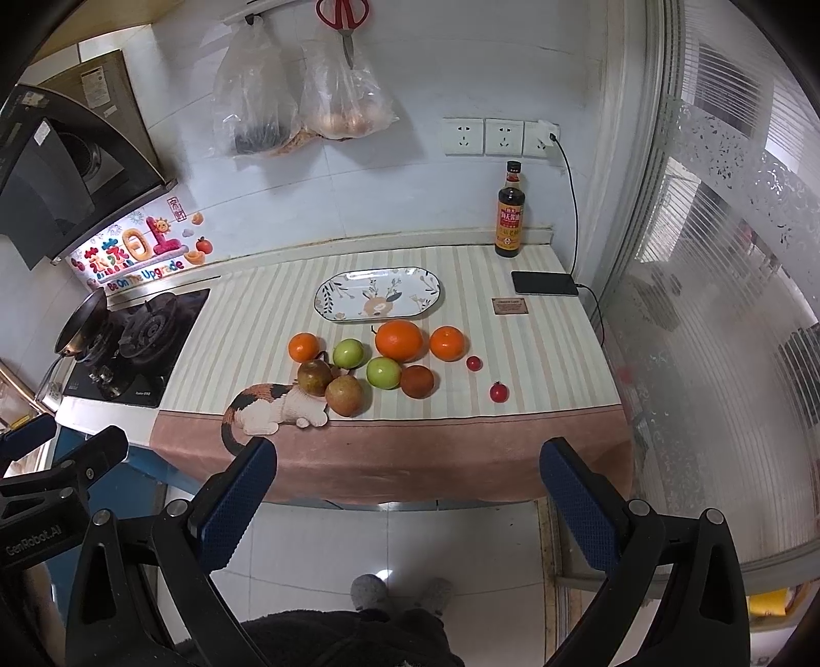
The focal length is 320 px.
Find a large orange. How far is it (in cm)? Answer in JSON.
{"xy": [400, 341], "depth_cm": 54.2}
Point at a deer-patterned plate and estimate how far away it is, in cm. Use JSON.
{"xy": [408, 290], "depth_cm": 68.9}
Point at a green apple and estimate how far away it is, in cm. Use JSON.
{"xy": [383, 371], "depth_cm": 52.0}
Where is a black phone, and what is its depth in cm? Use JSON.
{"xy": [525, 281], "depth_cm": 67.4}
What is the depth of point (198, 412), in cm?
55.2
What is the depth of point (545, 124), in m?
0.486
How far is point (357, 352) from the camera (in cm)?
56.1
